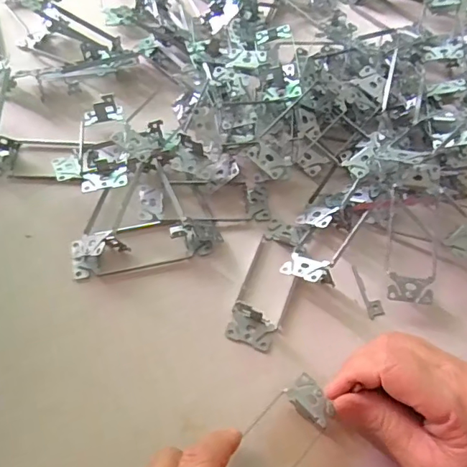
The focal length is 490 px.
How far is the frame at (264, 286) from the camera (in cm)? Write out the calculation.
Edge pixels: (291, 224), (247, 345)
Real span ≈ 9.6 cm
Apparent span = sqrt((291 - 247)^2 + (345 - 224)^2) = 129 px
Distance from the camera = focal length * real span / apparent span = 490 * 9.6 / 129 = 36.5 cm
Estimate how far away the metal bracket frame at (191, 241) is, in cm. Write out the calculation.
Edge pixels: (71, 259), (220, 234)
Real span ≈ 11.4 cm
Apparent span = sqrt((220 - 71)^2 + (259 - 234)^2) = 151 px
Distance from the camera = focal length * real span / apparent span = 490 * 11.4 / 151 = 37.0 cm
